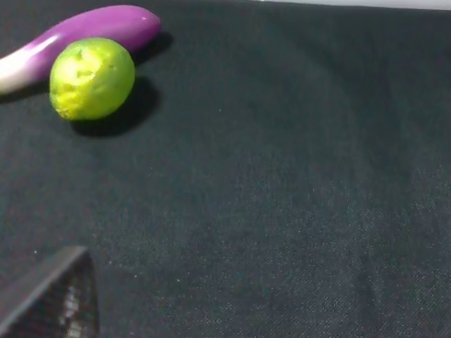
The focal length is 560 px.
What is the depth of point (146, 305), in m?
0.39
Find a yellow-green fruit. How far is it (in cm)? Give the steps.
Pixel: (94, 73)
Edge pixels: (92, 38), (92, 119)
Apparent span = 119 - 38 = 81 px
Physical span ≈ 7.2 cm
Distance from the camera = focal length × physical span / apparent span = 560 × 7.2 / 81 = 49.8 cm
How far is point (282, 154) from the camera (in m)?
0.50
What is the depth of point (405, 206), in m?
0.47
